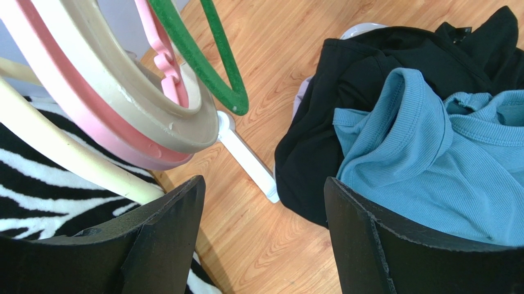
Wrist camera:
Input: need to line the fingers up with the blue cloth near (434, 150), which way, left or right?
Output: Right.
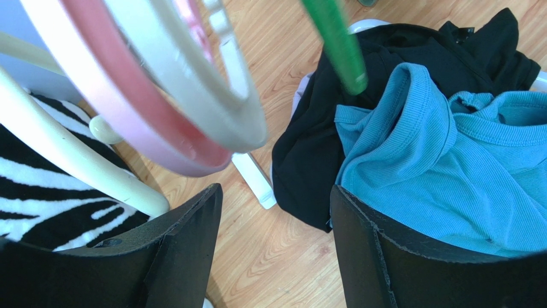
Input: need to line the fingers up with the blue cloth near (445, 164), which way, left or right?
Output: Right.
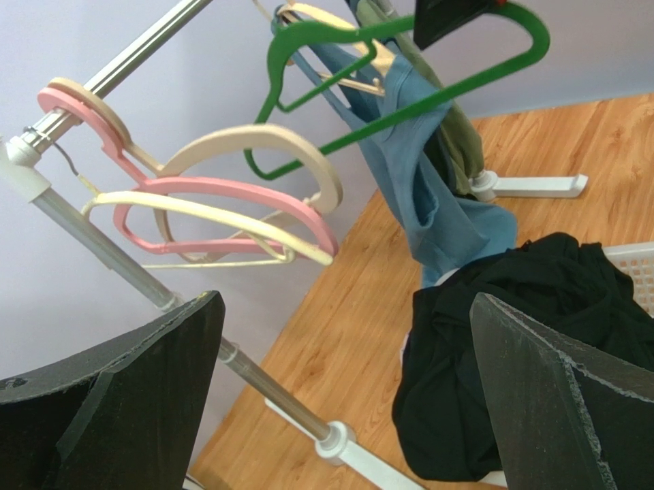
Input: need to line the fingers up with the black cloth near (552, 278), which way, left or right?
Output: Right.
